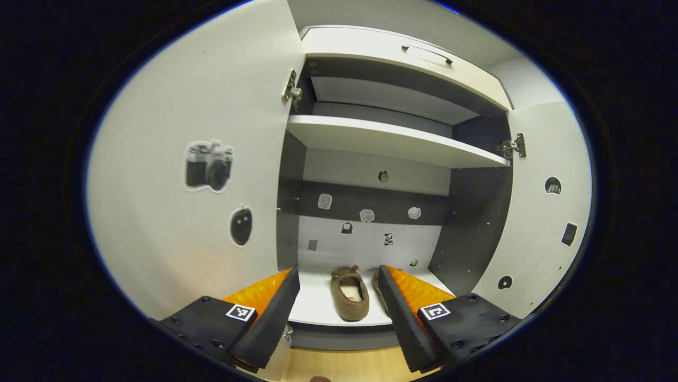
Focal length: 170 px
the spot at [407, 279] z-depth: 10.9 cm
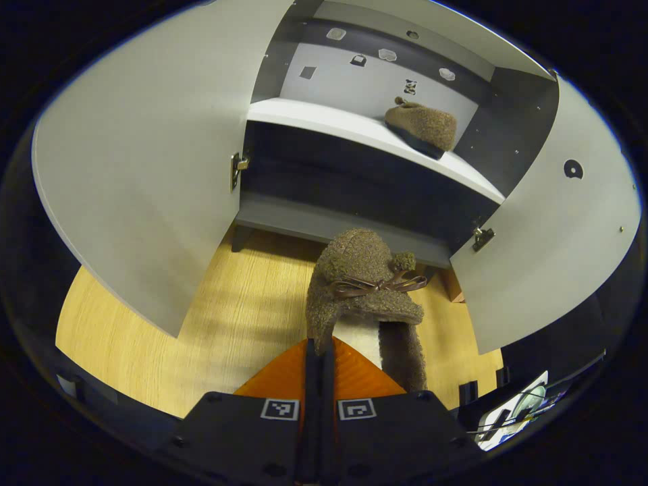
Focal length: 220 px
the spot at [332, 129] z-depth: 18.9 cm
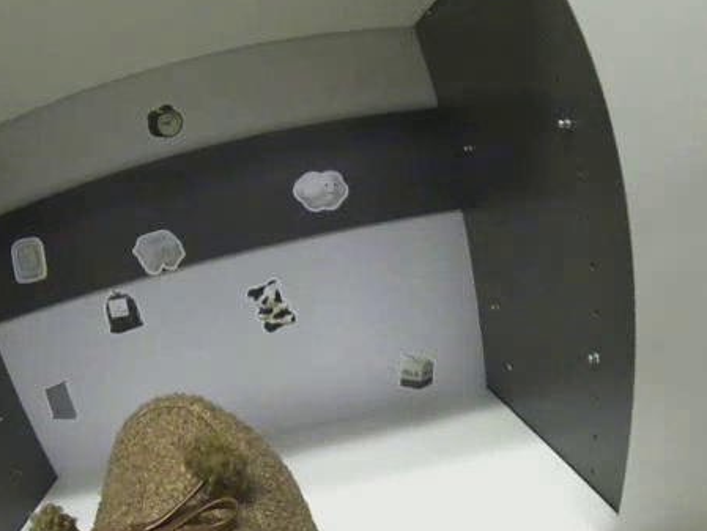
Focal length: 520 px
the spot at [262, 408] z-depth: 48.2 cm
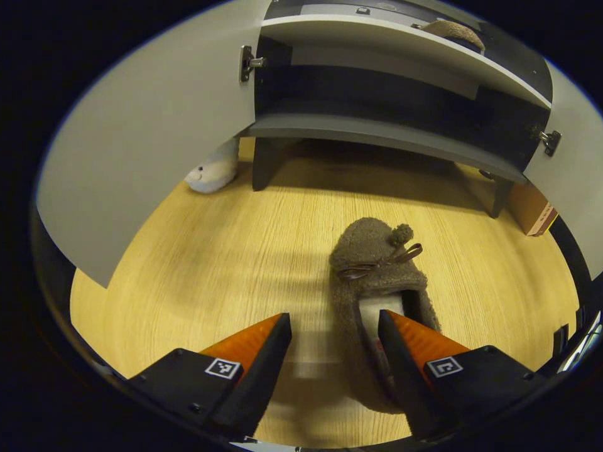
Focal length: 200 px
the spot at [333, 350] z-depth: 14.1 cm
